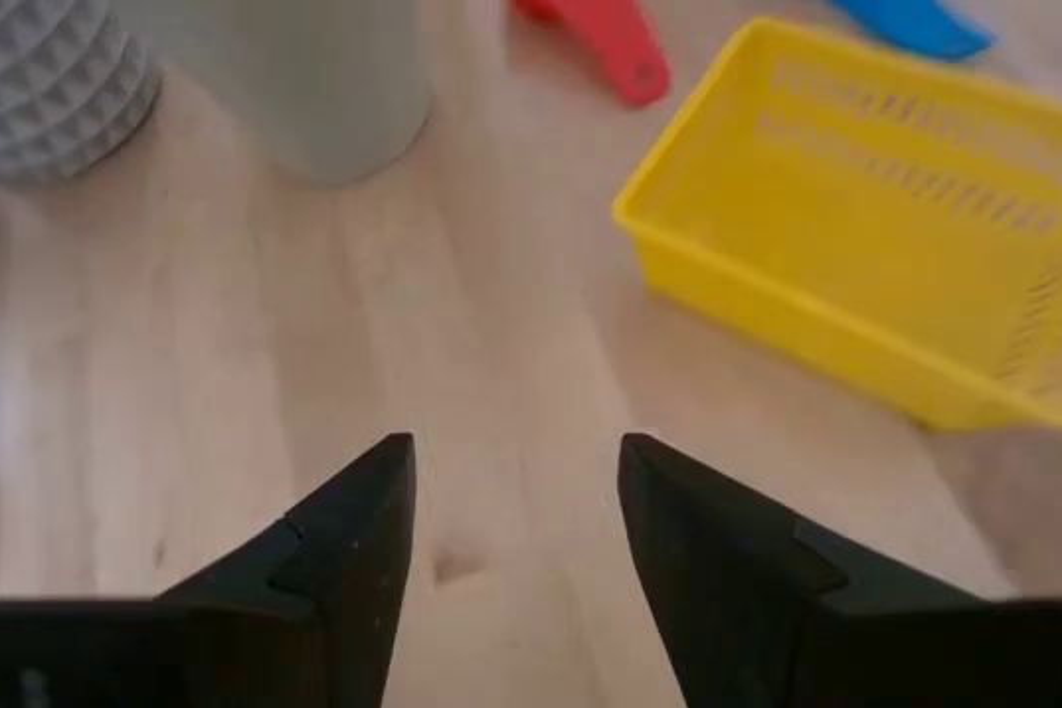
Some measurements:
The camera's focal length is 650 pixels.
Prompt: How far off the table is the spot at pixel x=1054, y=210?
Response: roughly 1 in

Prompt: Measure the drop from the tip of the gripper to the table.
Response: roughly 6 in

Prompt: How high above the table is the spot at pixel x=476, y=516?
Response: roughly 0 in

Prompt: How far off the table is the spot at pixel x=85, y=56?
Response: roughly 2 in

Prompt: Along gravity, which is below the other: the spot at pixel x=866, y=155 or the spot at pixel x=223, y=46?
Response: the spot at pixel x=866, y=155

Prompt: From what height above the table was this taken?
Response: roughly 10 in

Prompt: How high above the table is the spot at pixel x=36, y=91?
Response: roughly 2 in

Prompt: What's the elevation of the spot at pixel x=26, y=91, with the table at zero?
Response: roughly 2 in

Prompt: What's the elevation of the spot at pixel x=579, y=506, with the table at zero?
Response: roughly 0 in

